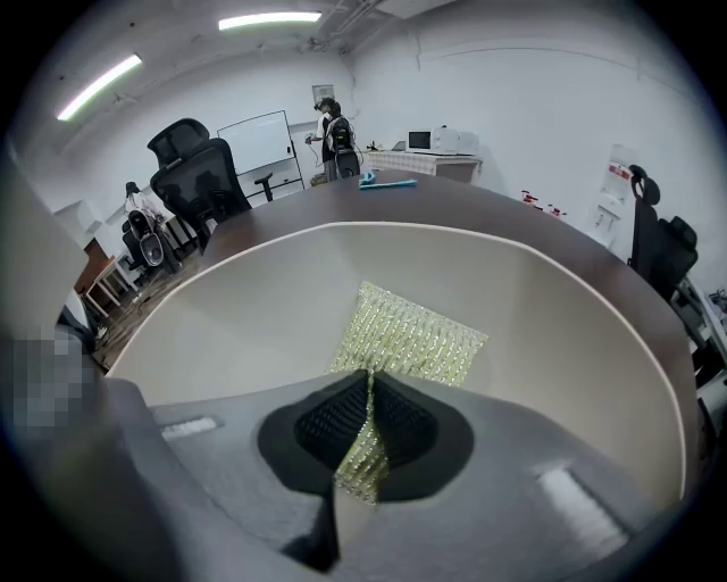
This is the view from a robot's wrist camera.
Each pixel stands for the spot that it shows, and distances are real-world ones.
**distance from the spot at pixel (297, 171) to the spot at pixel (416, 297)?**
4120 millimetres

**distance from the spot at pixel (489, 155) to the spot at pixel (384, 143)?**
2079 millimetres

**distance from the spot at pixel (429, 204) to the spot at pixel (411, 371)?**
388 millimetres

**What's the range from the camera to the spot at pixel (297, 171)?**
3088 millimetres

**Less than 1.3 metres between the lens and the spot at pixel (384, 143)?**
nope

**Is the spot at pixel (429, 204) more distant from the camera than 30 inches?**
nope

